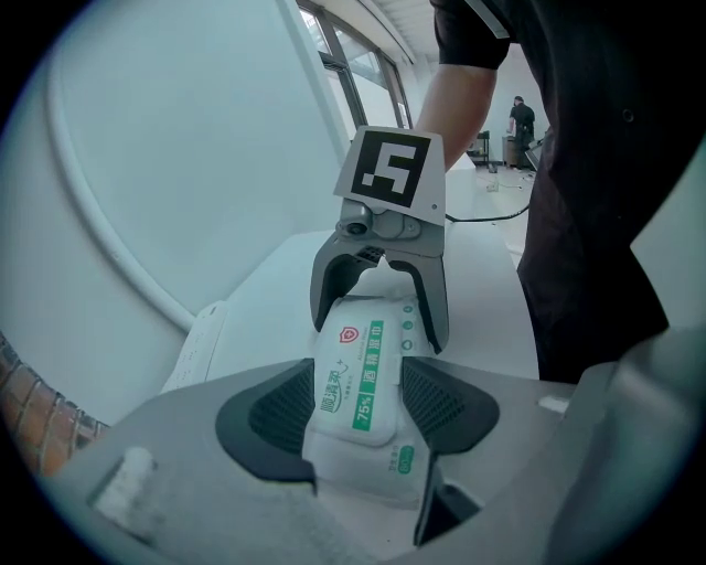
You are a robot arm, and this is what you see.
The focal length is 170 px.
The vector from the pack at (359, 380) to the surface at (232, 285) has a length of four hundred seventy-seven millimetres.
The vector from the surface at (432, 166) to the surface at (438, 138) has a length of twenty-two millimetres.
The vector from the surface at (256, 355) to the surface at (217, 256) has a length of three hundred twenty millimetres.
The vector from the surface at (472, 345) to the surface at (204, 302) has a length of five hundred sixty-eight millimetres.
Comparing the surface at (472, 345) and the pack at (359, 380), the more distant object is the surface at (472, 345).
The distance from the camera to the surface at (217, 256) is three hundred seventy-seven millimetres.
